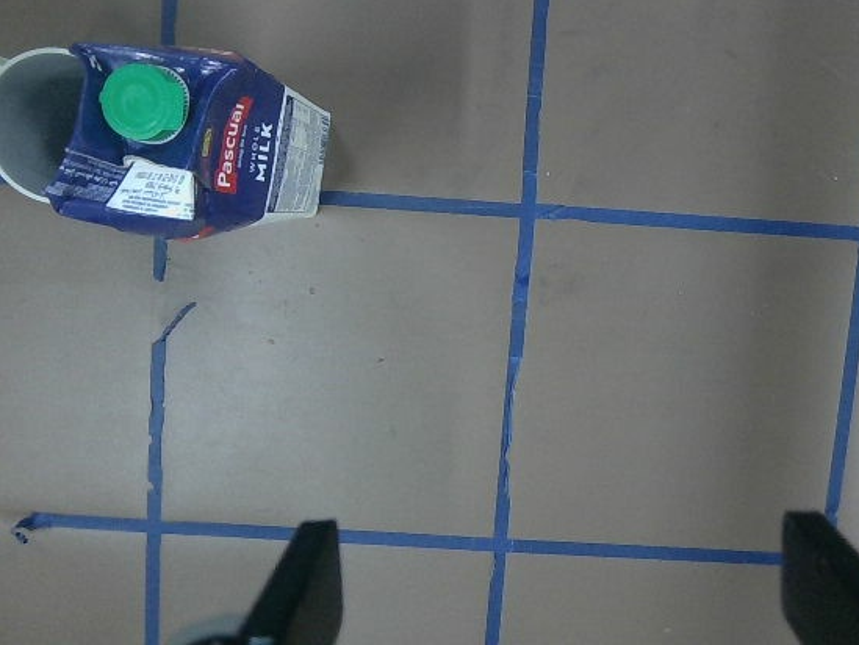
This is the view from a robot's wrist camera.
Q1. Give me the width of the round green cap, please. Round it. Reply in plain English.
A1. Somewhere near 4 centimetres.

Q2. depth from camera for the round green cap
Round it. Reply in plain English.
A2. Maybe 29 centimetres.

